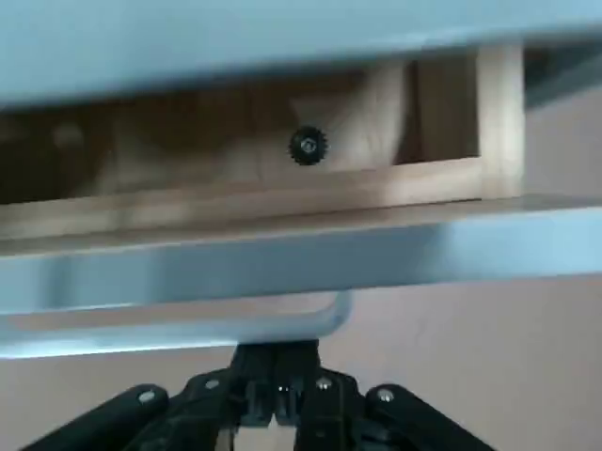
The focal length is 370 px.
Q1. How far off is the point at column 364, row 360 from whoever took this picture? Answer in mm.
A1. 415 mm.

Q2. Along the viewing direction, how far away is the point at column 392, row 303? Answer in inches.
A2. Maybe 15.9 in.

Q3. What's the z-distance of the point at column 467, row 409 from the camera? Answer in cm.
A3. 41.3 cm, roughly.

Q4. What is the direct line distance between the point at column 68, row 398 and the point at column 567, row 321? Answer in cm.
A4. Around 59.4 cm, point to point.

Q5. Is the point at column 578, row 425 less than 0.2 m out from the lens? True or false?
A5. false

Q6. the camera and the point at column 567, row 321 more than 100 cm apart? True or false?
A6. false

